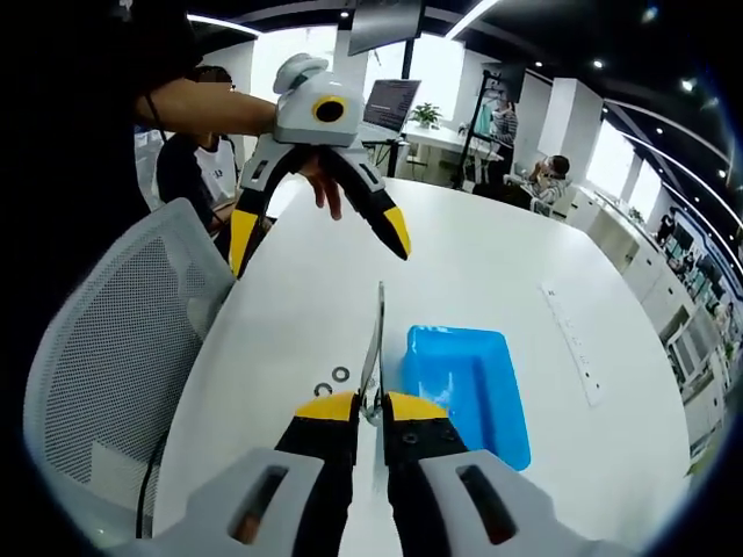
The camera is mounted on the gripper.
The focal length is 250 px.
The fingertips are 12.8 centimetres off the table.
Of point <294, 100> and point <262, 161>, point <294, 100> is higher.
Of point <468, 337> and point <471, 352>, point <468, 337> is higher.
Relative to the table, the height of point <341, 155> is 19.9 centimetres.
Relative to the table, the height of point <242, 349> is 0.0 centimetres.
